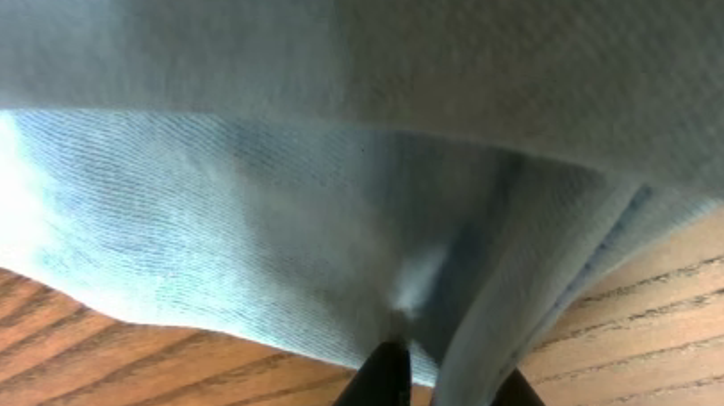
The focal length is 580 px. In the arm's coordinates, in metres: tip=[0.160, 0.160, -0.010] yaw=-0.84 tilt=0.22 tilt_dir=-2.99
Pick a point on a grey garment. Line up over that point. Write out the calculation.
Grey garment: at (400, 68)
Going straight down, the gripper lands at: (435, 375)
Gap right in the image ≈ -0.001 m
Gap up in the image ≈ 0.063 m
Image right, in the arm's axes = (cos(yaw), sin(yaw)) = (cos(-0.84), sin(-0.84)) = (0.667, -0.745)
Image up, in the arm's axes = (-sin(yaw), cos(yaw)) = (0.745, 0.667)
Move = gap right × image right + gap up × image up = -0.001 × (0.667, -0.745) + 0.063 × (0.745, 0.667) = (0.046, 0.043) m
New position = tip + move = (0.160, 0.160) + (0.046, 0.043) = (0.206, 0.203) m
Distance to move = √(0.046² + 0.043²) = 0.063 m
Lined up already (within 0.02 m)? 0.063 ≥ 0.02, so no
